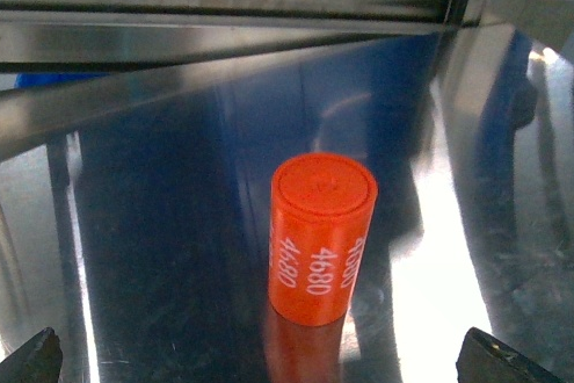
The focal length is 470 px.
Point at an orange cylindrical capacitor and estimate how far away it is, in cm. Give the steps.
Position in the image: (324, 192)
Edge pixels: (271, 237), (364, 241)
Apparent size = sqrt((364 - 271)**2 + (241 - 237)**2) = 93 px
Real size ~ 4.5 cm
Depth = focal length * real size / apparent size = 470 * 4.5 / 93 = 22.7 cm
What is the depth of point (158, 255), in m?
0.310
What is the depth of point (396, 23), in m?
0.549
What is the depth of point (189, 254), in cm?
30.9
